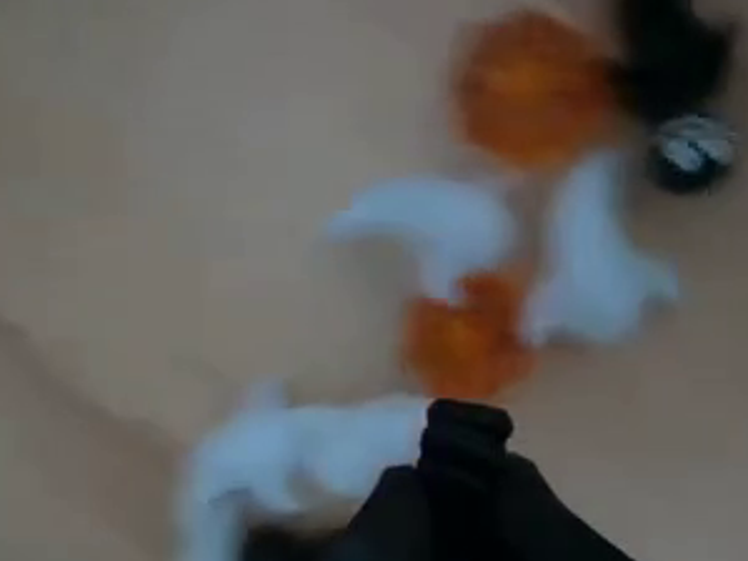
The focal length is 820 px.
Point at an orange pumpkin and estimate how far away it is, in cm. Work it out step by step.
Position in the image: (464, 356)
Edges: (404, 348), (515, 331)
Size in the image = sqrt((515 - 404)^2 + (348 - 331)^2) = 112 px
Actual size ≈ 1.9 cm
Distance from the camera = focal length * actual size / size in the image = 820 * 1.9 / 112 = 13.9 cm
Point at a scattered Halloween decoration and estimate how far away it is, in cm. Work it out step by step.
Position in the image: (536, 106)
Edges: (535, 13), (535, 169)
Size in the image = 169 - 13 = 156 px
Actual size ≈ 2.6 cm
Distance from the camera = focal length * actual size / size in the image = 820 * 2.6 / 156 = 13.7 cm
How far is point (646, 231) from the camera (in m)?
0.14
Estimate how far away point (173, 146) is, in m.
0.16
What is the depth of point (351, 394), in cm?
15.6
